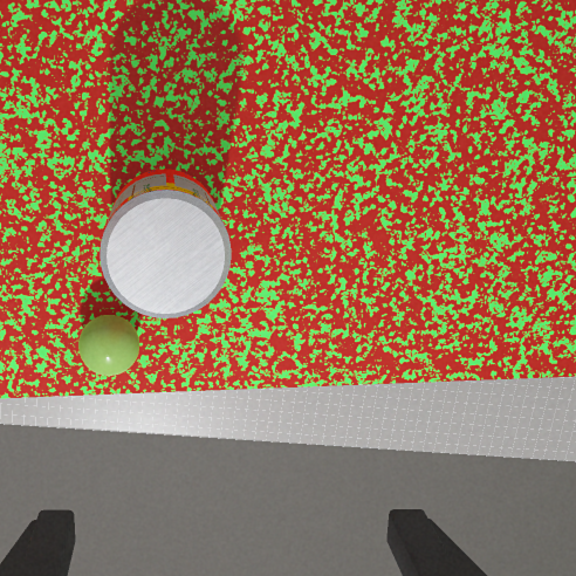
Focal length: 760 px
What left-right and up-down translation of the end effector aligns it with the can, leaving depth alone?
0.02 m left, 0.00 m up
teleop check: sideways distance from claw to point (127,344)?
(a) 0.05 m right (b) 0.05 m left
(b)
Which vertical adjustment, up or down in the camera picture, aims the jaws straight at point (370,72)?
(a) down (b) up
(b)
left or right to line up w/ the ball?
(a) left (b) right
(a)
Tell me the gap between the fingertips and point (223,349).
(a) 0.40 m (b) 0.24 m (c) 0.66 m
(a)
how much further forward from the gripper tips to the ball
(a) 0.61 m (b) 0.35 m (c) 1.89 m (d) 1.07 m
(b)
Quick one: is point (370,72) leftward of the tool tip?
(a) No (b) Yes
(a)
